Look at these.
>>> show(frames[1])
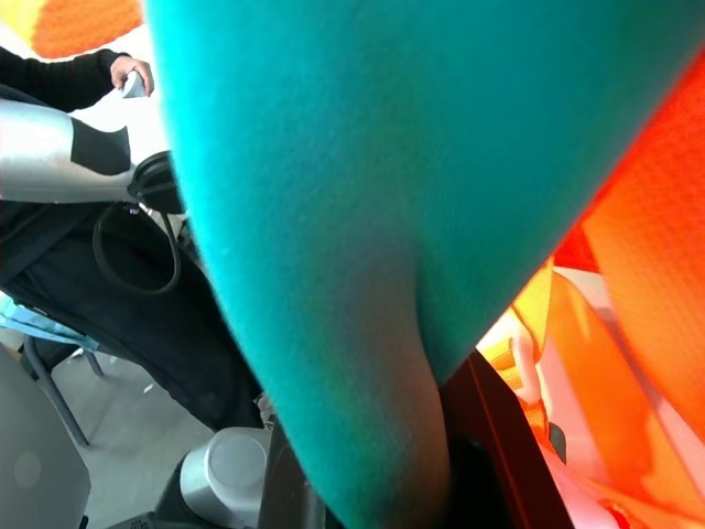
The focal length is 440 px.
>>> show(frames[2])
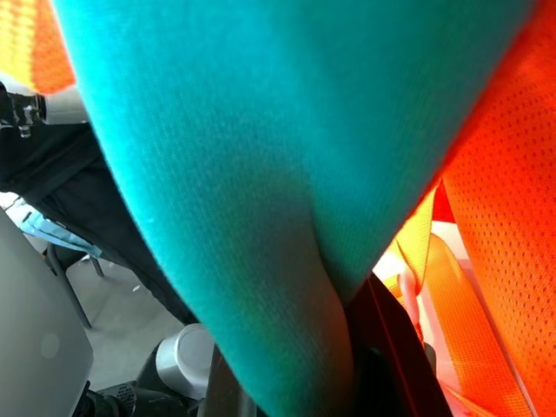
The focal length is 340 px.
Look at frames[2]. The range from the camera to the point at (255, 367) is 5.5 centimeters.
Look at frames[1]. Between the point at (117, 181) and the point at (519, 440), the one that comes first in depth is the point at (519, 440).
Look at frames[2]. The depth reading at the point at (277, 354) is 5.4 centimeters.
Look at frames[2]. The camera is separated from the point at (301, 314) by 5.3 centimeters.
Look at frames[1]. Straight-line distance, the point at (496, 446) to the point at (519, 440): 0.5 centimeters.
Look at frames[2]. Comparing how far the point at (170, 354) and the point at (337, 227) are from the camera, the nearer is the point at (337, 227).
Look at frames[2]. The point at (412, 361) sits 6.1 centimeters from the camera.
